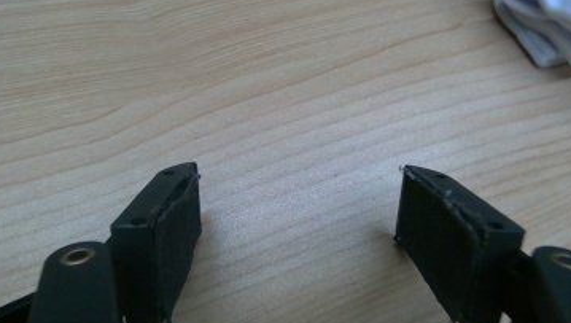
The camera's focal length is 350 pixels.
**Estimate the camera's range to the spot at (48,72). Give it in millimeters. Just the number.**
135

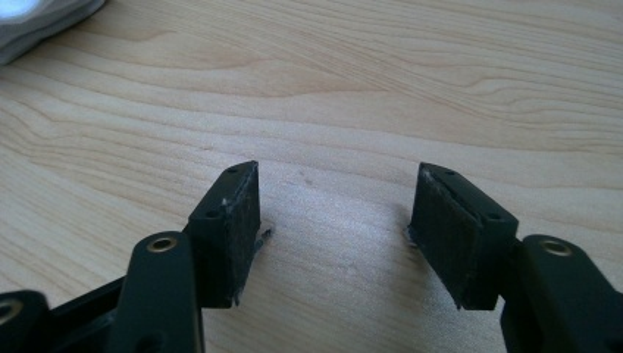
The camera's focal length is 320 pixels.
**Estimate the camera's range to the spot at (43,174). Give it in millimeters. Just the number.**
116

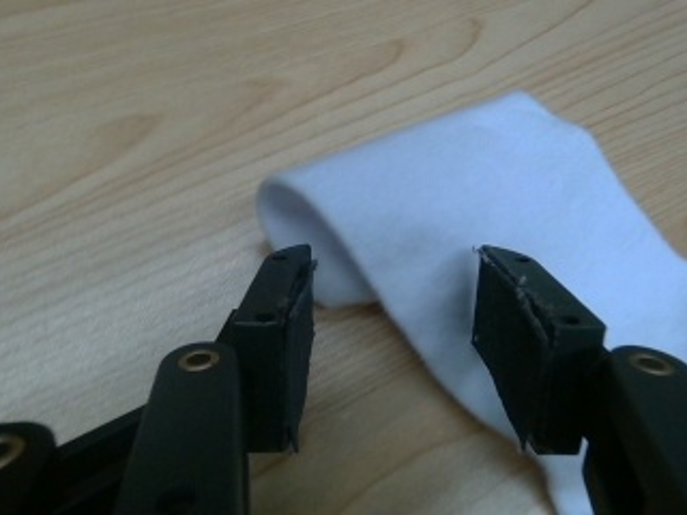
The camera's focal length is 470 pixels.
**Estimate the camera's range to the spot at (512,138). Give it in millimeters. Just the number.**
131

